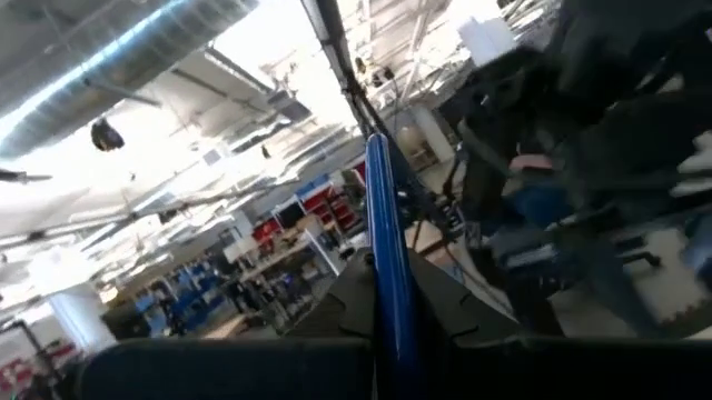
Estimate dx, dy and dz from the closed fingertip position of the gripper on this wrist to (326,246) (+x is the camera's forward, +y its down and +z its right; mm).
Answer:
(2232, 261, -215)

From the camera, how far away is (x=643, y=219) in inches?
8.85

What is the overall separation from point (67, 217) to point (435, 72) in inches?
185.61

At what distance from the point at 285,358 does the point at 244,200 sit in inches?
208.29

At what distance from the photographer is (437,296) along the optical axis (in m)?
0.07

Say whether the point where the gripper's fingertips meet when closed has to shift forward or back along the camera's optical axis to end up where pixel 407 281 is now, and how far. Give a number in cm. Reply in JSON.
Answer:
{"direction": "back", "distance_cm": 3.2}

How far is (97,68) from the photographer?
2.08 metres

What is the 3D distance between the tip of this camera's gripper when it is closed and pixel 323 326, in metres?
0.05

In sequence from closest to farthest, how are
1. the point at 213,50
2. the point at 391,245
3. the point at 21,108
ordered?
the point at 391,245 → the point at 21,108 → the point at 213,50

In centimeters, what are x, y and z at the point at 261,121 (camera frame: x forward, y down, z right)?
(494.9, -111.7, -132.1)

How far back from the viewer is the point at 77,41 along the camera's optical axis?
78.42 inches

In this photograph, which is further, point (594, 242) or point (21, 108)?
point (21, 108)

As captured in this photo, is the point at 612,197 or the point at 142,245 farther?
the point at 142,245

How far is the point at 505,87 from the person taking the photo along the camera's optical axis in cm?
30.4

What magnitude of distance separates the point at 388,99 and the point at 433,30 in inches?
43.06

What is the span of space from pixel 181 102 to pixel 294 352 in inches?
170.78

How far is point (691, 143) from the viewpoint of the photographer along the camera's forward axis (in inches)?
8.18

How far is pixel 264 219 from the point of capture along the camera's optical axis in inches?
202.80

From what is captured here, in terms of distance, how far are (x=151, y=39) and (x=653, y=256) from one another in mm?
3225

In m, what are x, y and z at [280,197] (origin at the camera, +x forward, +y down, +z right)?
(5.181, -0.081, -1.108)

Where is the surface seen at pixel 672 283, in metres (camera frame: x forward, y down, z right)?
(1.827, 0.416, 1.611)

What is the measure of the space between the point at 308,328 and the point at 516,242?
0.22 m

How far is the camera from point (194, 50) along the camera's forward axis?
7.754 ft

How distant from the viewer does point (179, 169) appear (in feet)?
15.53

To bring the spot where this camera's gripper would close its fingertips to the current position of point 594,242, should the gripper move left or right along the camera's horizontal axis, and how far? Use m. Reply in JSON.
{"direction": "right", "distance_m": 0.141}

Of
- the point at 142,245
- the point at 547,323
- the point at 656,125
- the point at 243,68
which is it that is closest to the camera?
the point at 656,125

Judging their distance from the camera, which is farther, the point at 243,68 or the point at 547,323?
the point at 243,68
